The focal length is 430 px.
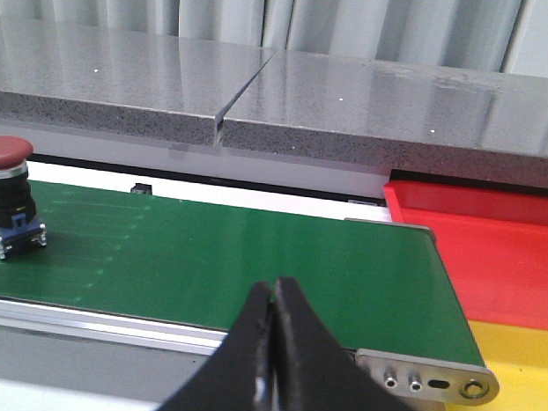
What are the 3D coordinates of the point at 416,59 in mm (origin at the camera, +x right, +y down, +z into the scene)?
(371, -382, 1136)

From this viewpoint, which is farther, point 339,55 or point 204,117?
point 339,55

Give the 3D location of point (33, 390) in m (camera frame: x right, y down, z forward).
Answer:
(-0.159, 0.122, 0.290)

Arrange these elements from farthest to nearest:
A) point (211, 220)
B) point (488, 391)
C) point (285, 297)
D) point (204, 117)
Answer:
point (204, 117), point (211, 220), point (488, 391), point (285, 297)

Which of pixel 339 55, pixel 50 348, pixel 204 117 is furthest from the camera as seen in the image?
pixel 339 55

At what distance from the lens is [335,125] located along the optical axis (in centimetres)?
53.8

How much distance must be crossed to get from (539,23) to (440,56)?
0.220m

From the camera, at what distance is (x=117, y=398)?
0.954 ft

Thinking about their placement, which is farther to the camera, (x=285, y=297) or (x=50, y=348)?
(x=50, y=348)

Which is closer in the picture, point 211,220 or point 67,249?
point 67,249

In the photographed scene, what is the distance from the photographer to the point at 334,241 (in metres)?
0.350

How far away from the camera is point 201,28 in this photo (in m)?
1.126

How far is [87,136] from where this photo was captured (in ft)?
1.866

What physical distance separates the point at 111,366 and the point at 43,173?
1.231ft

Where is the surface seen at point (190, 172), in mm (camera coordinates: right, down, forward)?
(-112, -45, 583)

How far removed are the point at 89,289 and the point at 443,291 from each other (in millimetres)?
237

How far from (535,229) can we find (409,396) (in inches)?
15.19

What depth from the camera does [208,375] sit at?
7.2 centimetres

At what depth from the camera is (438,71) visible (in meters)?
0.965

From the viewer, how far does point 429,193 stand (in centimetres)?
54.4

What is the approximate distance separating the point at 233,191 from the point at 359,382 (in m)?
0.505

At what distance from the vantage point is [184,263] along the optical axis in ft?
1.010

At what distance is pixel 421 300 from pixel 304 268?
0.082 m
